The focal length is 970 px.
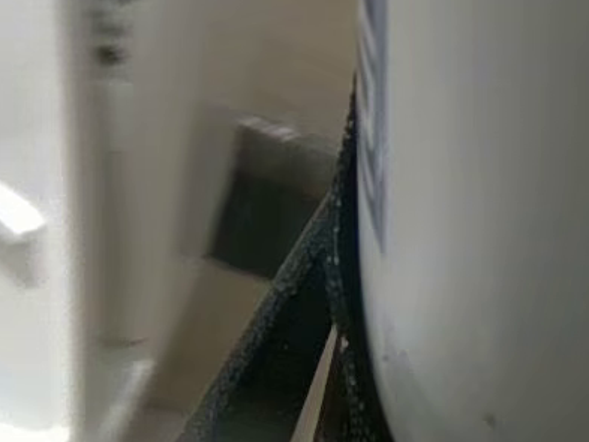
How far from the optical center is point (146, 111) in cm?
43.1

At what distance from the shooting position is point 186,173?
51.5 cm

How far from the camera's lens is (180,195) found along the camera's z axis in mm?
515

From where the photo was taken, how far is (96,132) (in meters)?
0.416

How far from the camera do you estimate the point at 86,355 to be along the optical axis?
476 mm

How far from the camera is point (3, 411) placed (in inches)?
19.64
